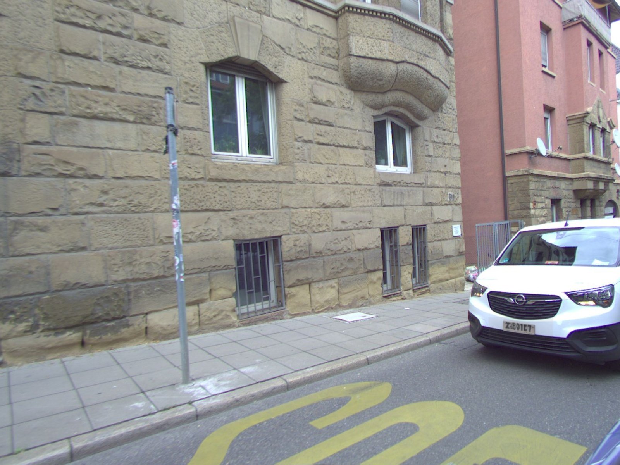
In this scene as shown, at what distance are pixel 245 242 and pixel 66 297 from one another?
2.86 metres

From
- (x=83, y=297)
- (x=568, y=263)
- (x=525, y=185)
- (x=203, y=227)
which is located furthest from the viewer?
(x=525, y=185)

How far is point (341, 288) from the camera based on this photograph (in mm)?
7910

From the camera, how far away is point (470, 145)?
15.7 meters

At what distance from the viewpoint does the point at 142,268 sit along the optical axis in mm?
5537

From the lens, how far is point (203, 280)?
607 cm

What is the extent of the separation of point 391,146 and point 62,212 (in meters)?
8.67

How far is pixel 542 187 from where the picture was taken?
14.4 metres

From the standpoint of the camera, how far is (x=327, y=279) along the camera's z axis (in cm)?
768

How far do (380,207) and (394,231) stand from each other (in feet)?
2.64

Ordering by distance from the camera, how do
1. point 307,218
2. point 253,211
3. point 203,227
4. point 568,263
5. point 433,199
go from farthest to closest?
point 433,199 → point 307,218 → point 253,211 → point 203,227 → point 568,263

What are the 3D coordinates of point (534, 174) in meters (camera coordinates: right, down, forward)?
(8.34, -2.08, 13.99)

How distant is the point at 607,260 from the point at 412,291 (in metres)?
5.01

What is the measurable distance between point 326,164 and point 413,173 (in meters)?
2.89

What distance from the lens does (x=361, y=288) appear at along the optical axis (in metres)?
8.23

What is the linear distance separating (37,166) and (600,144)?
21300 mm

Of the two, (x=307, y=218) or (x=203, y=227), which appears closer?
(x=203, y=227)

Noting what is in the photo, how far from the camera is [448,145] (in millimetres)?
10545

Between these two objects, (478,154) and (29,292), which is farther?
(478,154)

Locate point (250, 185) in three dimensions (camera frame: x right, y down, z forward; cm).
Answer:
(-101, -78, 667)

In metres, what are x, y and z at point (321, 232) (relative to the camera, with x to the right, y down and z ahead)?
(0.23, -0.01, 7.60)

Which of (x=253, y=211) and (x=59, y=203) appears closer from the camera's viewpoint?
(x=59, y=203)

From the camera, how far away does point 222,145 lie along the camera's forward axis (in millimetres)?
6866
